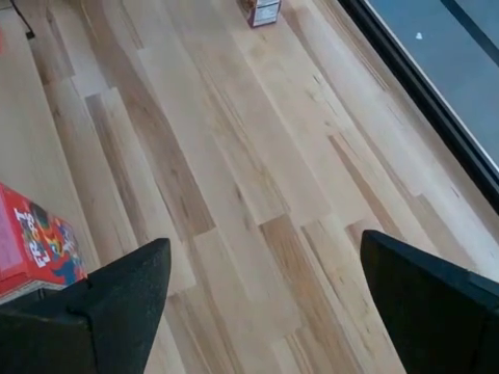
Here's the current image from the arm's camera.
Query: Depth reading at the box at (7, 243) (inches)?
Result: 8.2 inches.
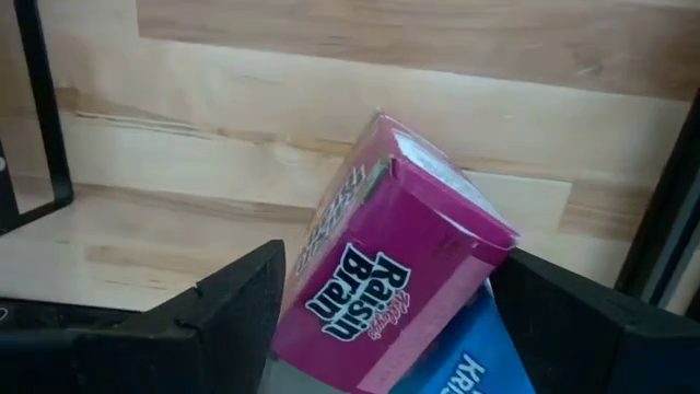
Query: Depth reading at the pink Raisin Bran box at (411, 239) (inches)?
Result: 3.7 inches.
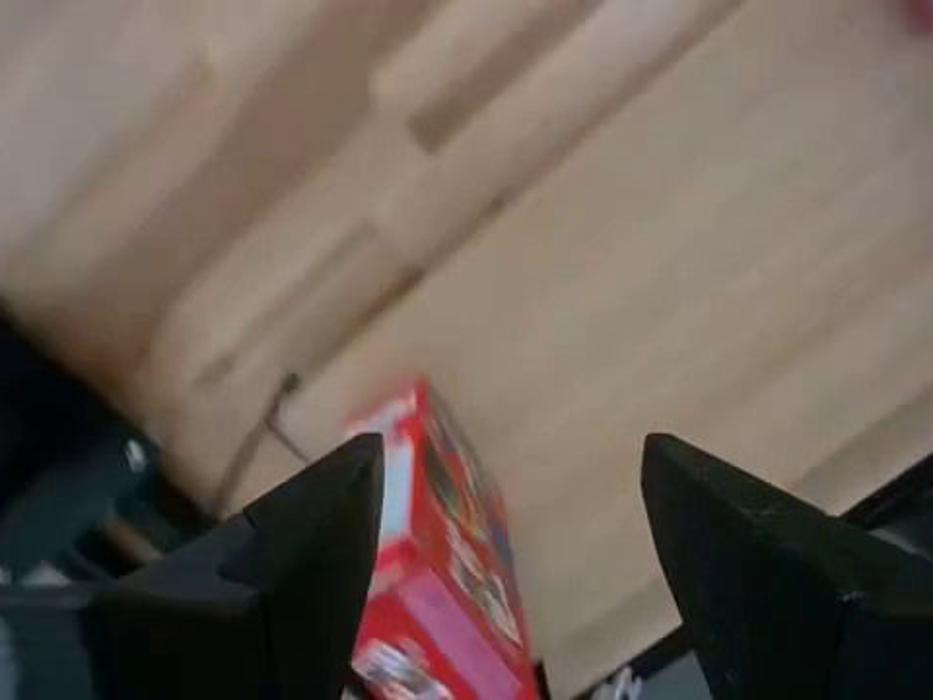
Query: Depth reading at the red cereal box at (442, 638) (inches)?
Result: 6.9 inches.
